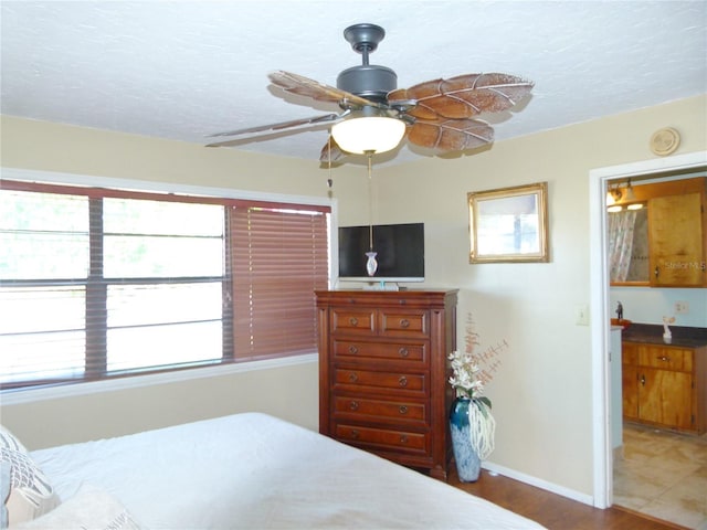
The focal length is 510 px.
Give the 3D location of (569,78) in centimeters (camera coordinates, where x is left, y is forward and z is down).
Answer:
(-103, 242, -89)

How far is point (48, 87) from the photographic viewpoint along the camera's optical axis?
8.14 feet

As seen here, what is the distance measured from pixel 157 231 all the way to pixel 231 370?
44.1 inches

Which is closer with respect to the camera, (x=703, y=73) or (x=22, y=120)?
(x=703, y=73)

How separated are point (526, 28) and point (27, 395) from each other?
318 centimetres

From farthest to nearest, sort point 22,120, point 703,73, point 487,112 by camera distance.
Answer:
point 22,120
point 703,73
point 487,112

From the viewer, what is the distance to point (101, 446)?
2.24 m

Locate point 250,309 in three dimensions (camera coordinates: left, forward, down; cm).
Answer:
(78, 384, 34)

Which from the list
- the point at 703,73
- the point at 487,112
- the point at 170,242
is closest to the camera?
the point at 487,112

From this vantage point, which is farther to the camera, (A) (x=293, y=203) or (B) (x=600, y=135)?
(A) (x=293, y=203)

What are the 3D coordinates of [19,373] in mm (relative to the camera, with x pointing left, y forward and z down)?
(1937, 2943, 631)

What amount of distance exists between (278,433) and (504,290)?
196 cm

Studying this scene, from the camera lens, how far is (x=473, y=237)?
3.74 metres

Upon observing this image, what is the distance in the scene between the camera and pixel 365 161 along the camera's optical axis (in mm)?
4215

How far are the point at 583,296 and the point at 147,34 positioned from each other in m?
2.75

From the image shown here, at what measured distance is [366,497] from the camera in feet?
5.58

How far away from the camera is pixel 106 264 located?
3.25 meters

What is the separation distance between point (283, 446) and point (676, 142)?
8.40 feet

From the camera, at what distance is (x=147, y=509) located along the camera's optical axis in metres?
1.65

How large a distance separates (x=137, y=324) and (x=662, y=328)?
463cm

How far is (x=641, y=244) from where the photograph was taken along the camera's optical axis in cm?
500

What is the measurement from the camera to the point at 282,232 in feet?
13.2

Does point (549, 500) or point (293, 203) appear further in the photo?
point (293, 203)
